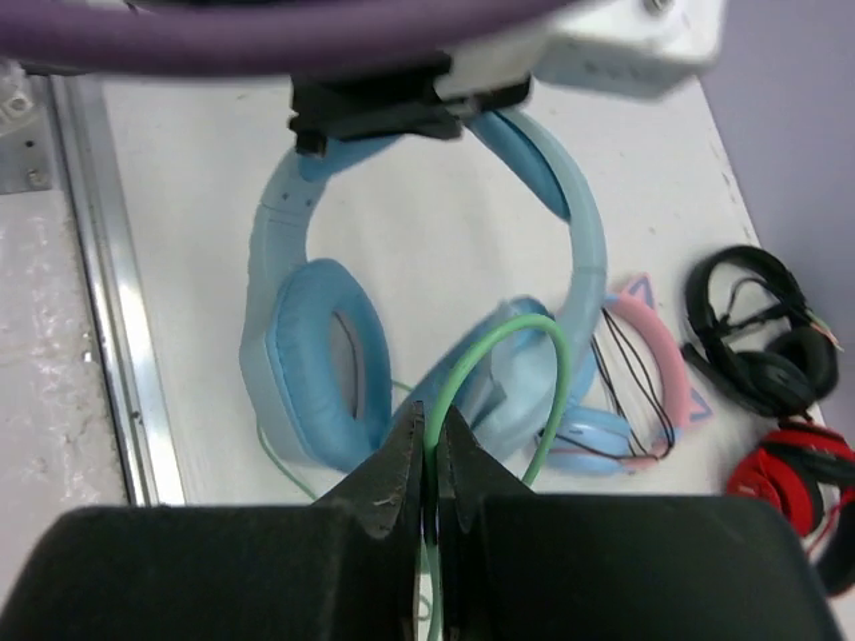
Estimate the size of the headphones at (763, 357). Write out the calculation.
Physical size: about 18.9 cm
Endpoints: (705, 259), (796, 414)
Size in pixels = sqrt((796 - 705)^2 + (414 - 259)^2) = 180 px
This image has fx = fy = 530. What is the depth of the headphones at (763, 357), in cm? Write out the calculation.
Distance = focal length * physical size / size in pixels = 530 * 18.9 / 180 = 55.6 cm
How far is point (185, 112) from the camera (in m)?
0.476
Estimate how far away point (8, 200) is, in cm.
41.3
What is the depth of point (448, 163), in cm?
54.7
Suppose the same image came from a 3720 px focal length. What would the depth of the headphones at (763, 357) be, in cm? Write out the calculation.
Distance = focal length * physical size / size in pixels = 3720 * 18.9 / 180 = 390.6 cm
